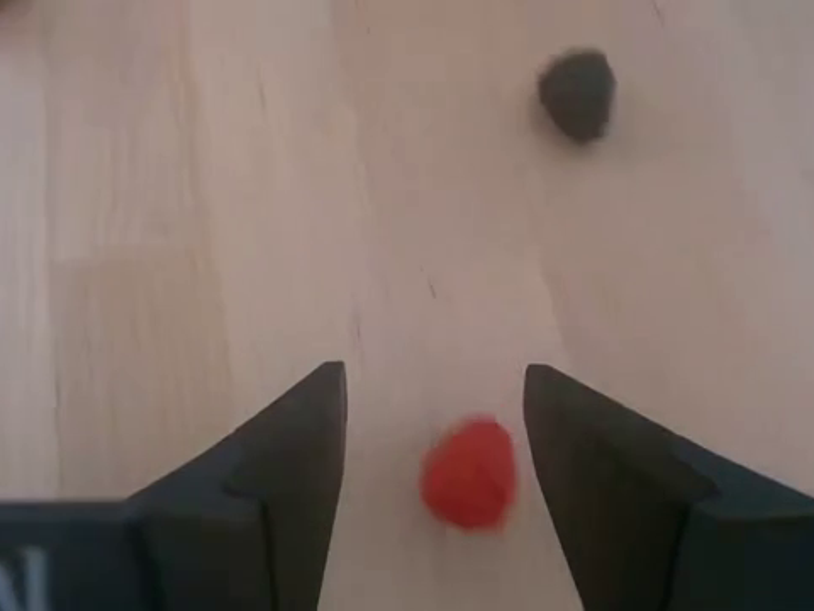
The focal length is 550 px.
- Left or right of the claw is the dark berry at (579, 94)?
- Right.
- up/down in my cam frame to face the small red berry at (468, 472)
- Down.
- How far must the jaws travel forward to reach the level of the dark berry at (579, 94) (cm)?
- Around 8.2 cm.
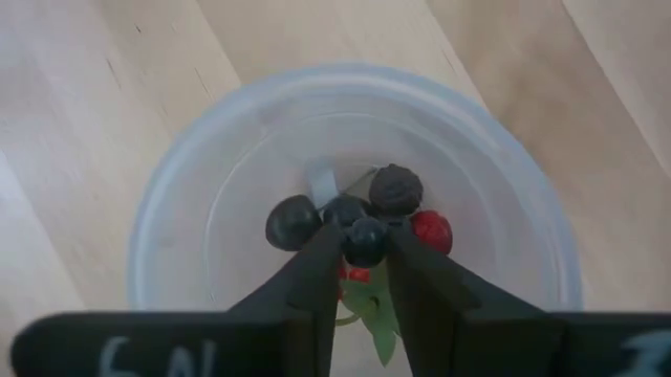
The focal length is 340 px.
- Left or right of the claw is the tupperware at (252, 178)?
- Left.
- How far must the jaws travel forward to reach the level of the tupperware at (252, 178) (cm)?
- Around 6.2 cm.
